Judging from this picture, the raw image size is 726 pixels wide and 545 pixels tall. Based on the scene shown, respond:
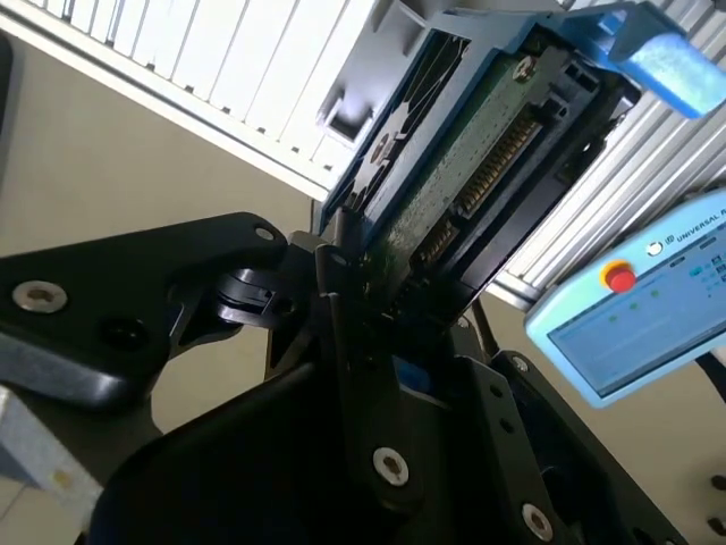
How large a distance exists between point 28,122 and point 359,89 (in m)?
1.30

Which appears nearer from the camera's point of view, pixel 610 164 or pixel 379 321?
pixel 379 321

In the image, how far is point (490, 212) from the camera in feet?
0.34

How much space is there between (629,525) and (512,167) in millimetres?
74

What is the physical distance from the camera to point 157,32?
0.44 m

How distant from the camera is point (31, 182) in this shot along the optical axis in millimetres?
1390

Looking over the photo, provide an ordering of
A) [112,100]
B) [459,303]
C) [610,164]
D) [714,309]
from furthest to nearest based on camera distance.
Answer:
[112,100], [714,309], [610,164], [459,303]

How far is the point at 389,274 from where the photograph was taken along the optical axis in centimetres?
12.1

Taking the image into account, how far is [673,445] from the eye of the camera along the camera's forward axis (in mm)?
2030

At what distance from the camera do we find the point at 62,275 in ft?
0.24

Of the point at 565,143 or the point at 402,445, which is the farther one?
the point at 565,143

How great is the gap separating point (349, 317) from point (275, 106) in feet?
1.40

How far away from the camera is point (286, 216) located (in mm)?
1407

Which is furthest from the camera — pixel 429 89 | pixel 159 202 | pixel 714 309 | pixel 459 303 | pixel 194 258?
pixel 159 202

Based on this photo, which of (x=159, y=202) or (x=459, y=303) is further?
(x=159, y=202)

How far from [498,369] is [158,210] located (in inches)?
58.51

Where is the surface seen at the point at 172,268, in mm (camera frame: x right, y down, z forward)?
(-36, 0, 86)

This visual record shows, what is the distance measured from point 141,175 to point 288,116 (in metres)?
1.07

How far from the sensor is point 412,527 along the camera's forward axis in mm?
67

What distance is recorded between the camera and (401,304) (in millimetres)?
115

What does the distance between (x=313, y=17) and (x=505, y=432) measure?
441 mm

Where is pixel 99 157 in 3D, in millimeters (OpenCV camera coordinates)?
(-784, -339, 1335)

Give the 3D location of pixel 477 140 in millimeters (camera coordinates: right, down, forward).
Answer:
(29, -32, 111)
